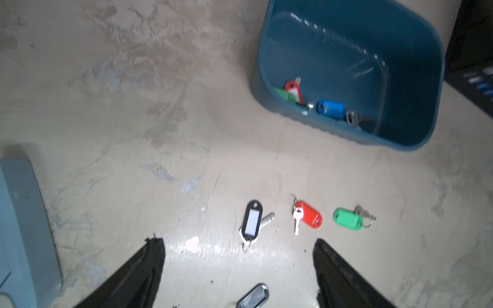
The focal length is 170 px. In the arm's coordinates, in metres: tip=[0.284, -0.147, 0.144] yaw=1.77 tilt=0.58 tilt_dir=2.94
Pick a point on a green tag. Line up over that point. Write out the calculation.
Green tag: at (346, 218)
Going straight down, the gripper lands at: (214, 198)
Offset right in the image: about 0.196 m
Offset up in the image: about -0.038 m
Image right, in the arm's axes = (cos(yaw), sin(yaw)) = (cos(1.77), sin(1.77)) = (-0.198, 0.980)
Image up, in the arm's axes = (-sin(yaw), cos(yaw)) = (-0.980, -0.198)
Move = offset right * image right + offset up * image up = 0.196 * (-0.198, 0.980) + (-0.038) * (-0.980, -0.198) = (-0.002, 0.200) m
Target = tip + move = (0.284, -0.147) + (-0.002, 0.200) = (0.282, 0.053) m
Distance to move = sqrt((-0.002)^2 + 0.200^2) = 0.200 m
Lined up before moving (within 0.02 m)? 0.200 >= 0.02, so no
